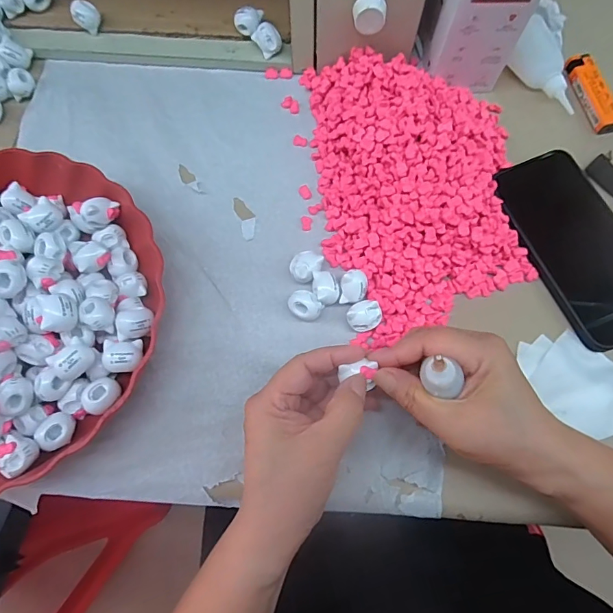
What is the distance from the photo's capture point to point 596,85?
390 mm

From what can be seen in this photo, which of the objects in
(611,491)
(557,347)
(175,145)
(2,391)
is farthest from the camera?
(175,145)

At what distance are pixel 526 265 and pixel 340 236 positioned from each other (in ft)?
0.488

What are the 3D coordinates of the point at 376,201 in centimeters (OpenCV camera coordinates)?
(5.5, -8.3, 34.1)

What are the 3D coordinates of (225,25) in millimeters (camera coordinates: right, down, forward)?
(-78, -270, 414)

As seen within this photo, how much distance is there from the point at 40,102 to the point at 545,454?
0.491 m

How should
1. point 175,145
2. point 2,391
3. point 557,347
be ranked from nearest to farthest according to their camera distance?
1. point 2,391
2. point 557,347
3. point 175,145

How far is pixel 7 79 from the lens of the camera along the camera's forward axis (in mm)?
393

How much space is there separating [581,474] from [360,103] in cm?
31.0

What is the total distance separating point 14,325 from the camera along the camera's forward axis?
27.9 centimetres

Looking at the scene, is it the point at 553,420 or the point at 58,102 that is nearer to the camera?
the point at 553,420

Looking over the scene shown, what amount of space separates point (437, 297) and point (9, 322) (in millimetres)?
300

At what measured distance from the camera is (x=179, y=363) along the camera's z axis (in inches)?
12.59

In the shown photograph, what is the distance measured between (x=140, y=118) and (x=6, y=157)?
0.382ft

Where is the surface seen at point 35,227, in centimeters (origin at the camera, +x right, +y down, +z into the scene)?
(-20.2, -5.9, 32.1)

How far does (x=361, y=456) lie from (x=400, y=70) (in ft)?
1.028

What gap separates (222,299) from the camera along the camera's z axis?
13.31 inches

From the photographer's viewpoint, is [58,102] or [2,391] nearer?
[2,391]

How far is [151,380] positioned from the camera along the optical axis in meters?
0.315

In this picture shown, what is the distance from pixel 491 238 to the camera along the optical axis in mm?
331

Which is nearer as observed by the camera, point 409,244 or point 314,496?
point 314,496

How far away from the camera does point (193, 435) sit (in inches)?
12.00

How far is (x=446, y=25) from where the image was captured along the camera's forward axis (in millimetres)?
350
